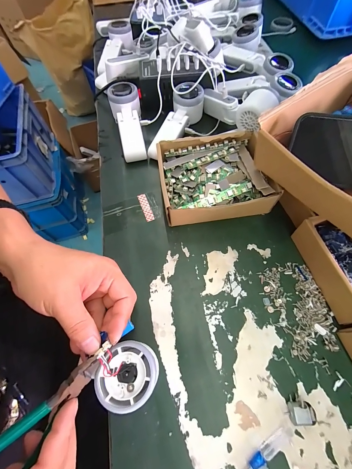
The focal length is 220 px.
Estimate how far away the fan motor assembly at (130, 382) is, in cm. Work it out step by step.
Edges: (126, 340), (126, 414)
Real span ≈ 7.1 cm
Apparent span = 414 - 340 = 74 px
Depth = focal length · real span / apparent span = 220 · 7.1 / 74 = 21.1 cm
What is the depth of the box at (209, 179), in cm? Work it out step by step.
Edges: (163, 203), (280, 187)
Real span ≈ 18.6 cm
Apparent span = √((280 - 163)² + (203 - 187)²) = 118 px
Depth = focal length · real span / apparent span = 220 · 18.6 / 118 = 34.7 cm
